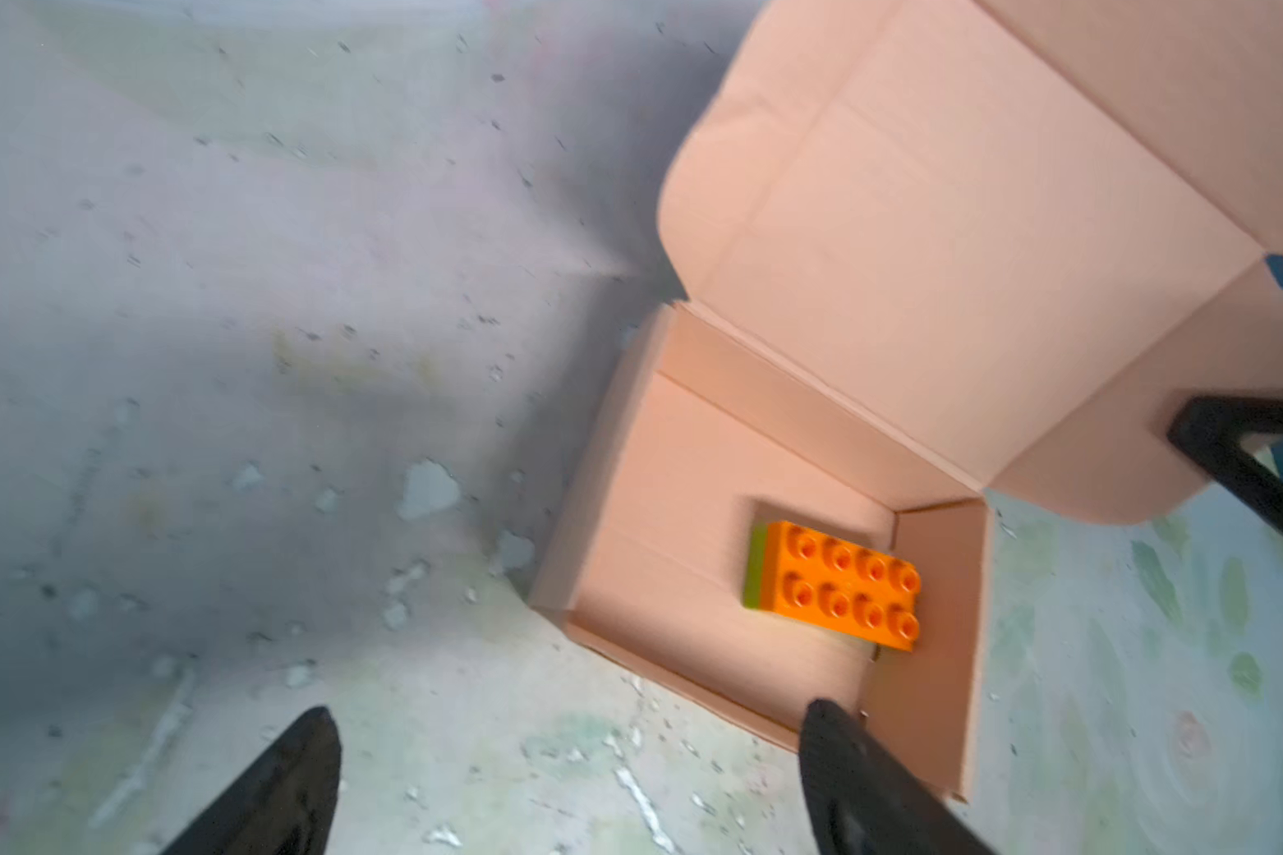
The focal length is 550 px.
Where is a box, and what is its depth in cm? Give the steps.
Location: (1011, 144)
Endpoints: (717, 94), (1181, 501)
Size in the image = sqrt((1181 - 717)^2 + (501 - 94)^2) = 617 px
Real size ≈ 19.8 cm
Depth = focal length * real size / size in the image = 550 * 19.8 / 617 = 17.6 cm
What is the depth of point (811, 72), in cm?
15.6
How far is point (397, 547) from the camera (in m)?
0.182
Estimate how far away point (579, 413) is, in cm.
21.6
